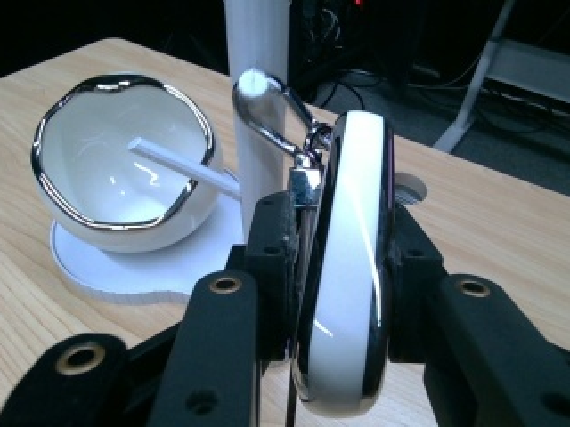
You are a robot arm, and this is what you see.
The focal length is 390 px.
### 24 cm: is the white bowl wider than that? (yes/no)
no

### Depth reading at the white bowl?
32.3 cm

